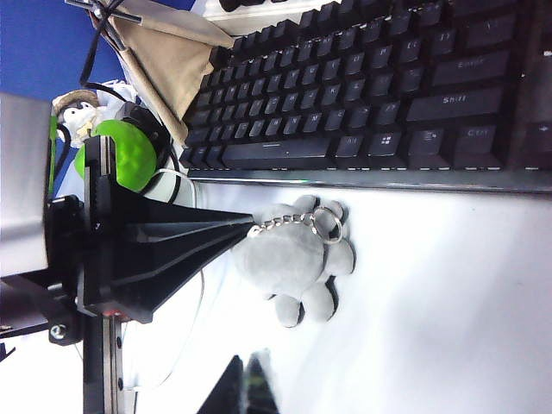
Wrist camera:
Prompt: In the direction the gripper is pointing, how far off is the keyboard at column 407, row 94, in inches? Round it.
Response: about 6 inches

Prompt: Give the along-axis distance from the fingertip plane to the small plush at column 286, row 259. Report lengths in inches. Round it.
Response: about 5 inches

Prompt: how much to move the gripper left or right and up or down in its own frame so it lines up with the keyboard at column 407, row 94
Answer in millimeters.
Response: 75 millimeters right; 21 millimeters up

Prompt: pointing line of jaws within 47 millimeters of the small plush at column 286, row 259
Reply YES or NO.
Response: NO

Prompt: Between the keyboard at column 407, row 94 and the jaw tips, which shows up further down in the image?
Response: the jaw tips

